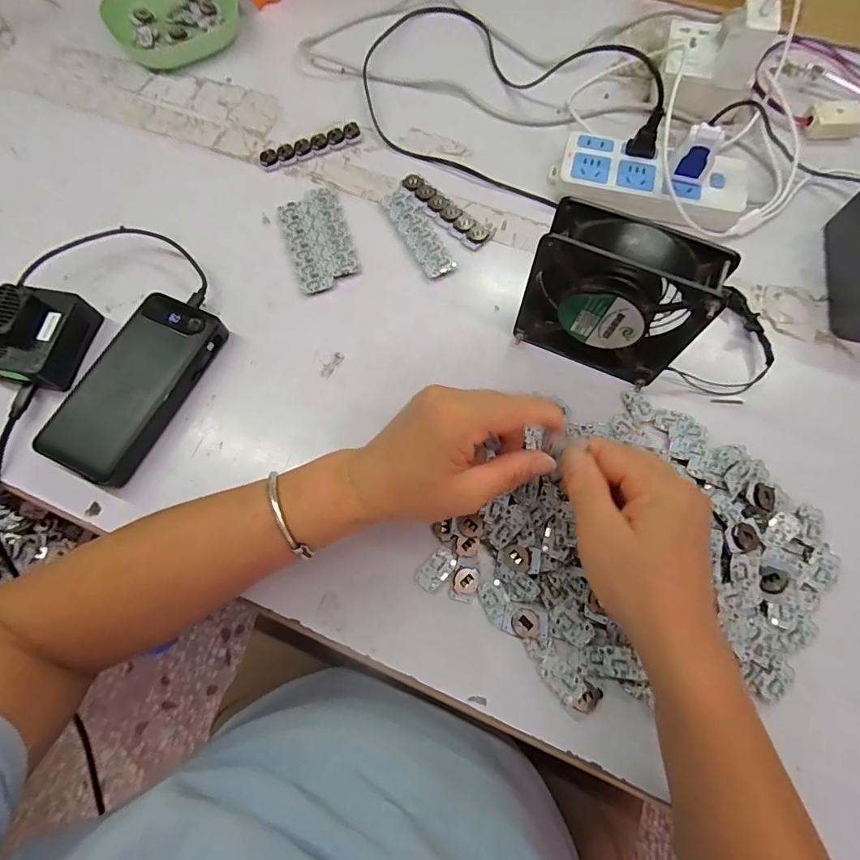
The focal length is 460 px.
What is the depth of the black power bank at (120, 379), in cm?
37.1
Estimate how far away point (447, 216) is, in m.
0.44
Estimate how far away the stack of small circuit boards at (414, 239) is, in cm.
43.3
